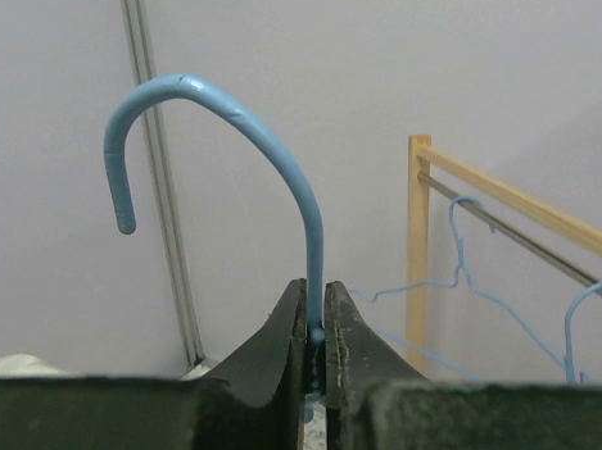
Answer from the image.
1. distance from camera to the spot at (x=203, y=332)? A rough figure will do.
The z-distance from the camera to the spot at (x=203, y=332) is 1207 mm.
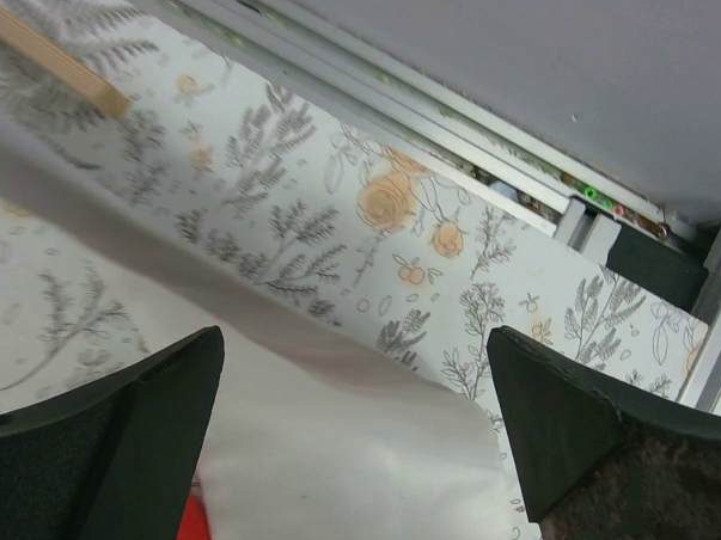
2. distance from camera to the spot at (x=175, y=86)? A rough figure will do.
The z-distance from the camera to the spot at (x=175, y=86) is 252 mm.
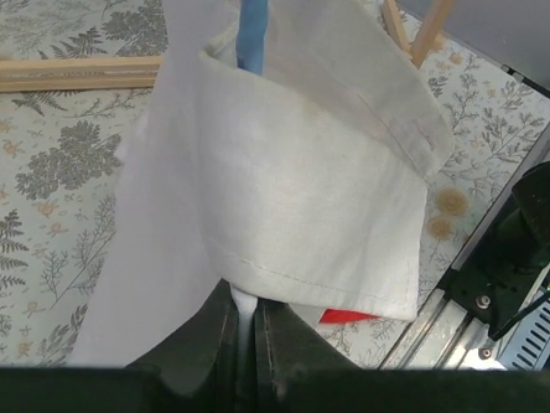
3. distance from camera to the spot at (x=522, y=138)? A rough figure will do.
The z-distance from the camera to the spot at (x=522, y=138) is 637 mm.
